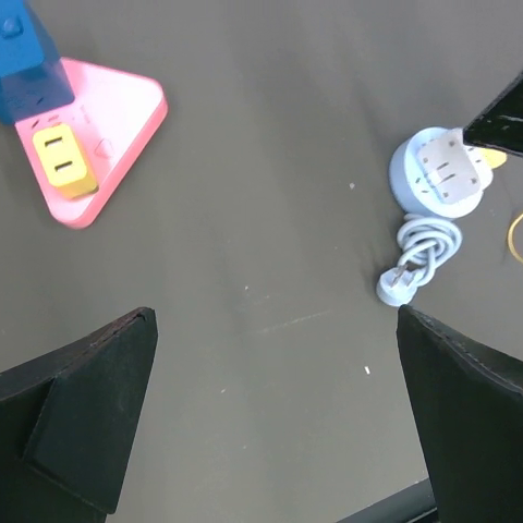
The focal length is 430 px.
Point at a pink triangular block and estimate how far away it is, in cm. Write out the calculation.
Pixel: (120, 114)
Edges: (41, 190), (123, 72)
Apparent size = sqrt((123 - 41)^2 + (190 - 72)^2) = 144 px
Actual size: about 11.7 cm
Distance from the camera = focal length * actual size / apparent size = 430 * 11.7 / 144 = 34.9 cm
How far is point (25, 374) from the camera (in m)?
0.088
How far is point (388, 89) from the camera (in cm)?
48.4
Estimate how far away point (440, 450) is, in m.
0.109
